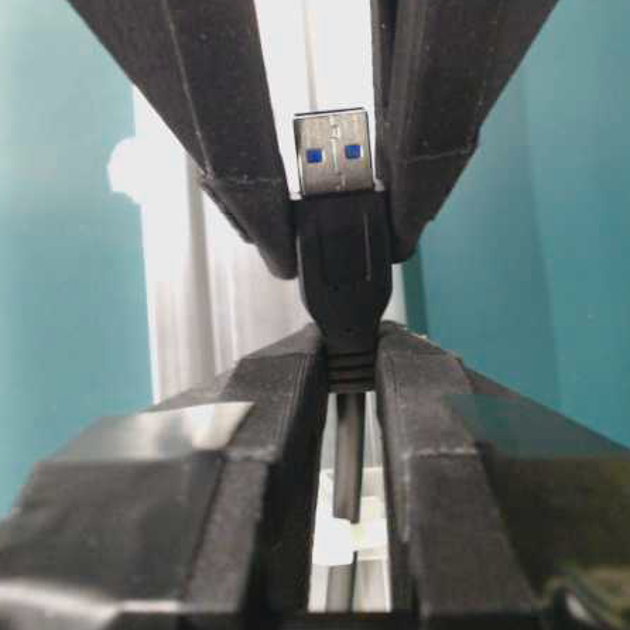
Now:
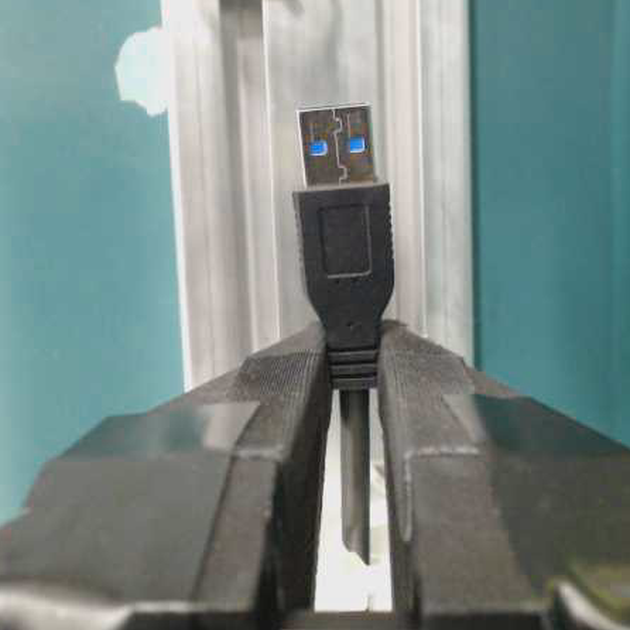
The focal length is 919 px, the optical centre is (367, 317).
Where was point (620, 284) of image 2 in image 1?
[559, 331]
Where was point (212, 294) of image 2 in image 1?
[179, 332]
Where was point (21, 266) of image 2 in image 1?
[26, 332]
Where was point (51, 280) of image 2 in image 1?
[50, 343]
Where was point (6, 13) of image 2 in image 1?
[20, 130]
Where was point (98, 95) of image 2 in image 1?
[92, 189]
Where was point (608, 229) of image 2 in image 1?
[541, 283]
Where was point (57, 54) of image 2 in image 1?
[60, 159]
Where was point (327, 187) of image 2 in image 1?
moved
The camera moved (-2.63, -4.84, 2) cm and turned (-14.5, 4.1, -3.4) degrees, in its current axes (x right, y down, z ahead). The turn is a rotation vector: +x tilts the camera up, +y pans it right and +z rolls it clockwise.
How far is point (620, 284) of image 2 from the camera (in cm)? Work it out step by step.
Match in image 1: (559, 331)
Lens distortion: small
Corrected for the turn = (559, 331) rotated by (14.5, -4.1, 3.4) degrees = (501, 105)
Shift in y = 105 − 284 = -179 px
Pixels from centre = 105 − 317 = -212 px
Depth = (focal length × move down − pixels from centre × move ahead) ÷ shift = (919 × (-4.84) − (-212) × 2) ÷ (-179) = (-4447.96 − (-424)) ÷ (-179) = -4023.96 ÷ (-179) = 22.5 cm
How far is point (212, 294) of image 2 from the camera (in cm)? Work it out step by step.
Match in image 1: (179, 332)
Lens distortion: small
Corrected for the turn = (179, 332) rotated by (14.5, -4.1, 3.4) degrees = (109, 79)
Shift in y = 79 − 294 = -215 px
Pixels from centre = 79 − 317 = -238 px
Depth = (focal length × move down − pixels from centre × move ahead) ÷ shift = (919 × (-4.84) − (-238) × 2) ÷ (-215) = (-4447.96 − (-476)) ÷ (-215) = -3971.96 ÷ (-215) = 18.5 cm
